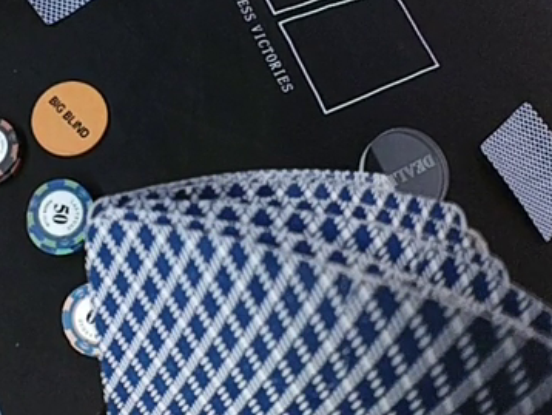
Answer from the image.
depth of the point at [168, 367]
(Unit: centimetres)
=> Depth: 5.9 centimetres.
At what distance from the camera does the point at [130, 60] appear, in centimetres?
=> Estimated at 31.5 centimetres.
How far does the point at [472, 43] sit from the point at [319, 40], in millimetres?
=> My estimate is 120 millimetres.
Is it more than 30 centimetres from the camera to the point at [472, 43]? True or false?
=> true
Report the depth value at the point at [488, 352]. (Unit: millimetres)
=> The point at [488, 352] sits about 42 millimetres away.
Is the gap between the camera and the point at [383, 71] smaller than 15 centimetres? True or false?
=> false
